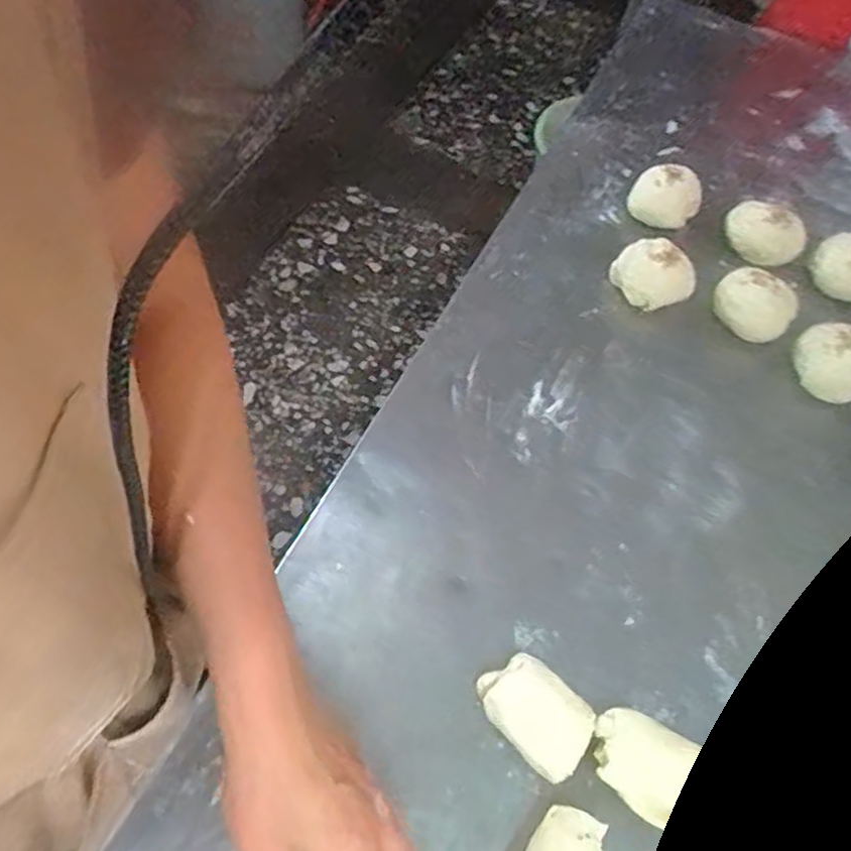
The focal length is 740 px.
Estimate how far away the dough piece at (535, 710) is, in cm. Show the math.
Opposite edges: (479, 676), (574, 772)
Actual size ≈ 8.5 cm
Size in the image = √((574 - 479)² + (772 - 676)²) = 135 px
Distance = focal length · actual size / size in the image = 740 · 8.5 / 135 = 46.6 cm
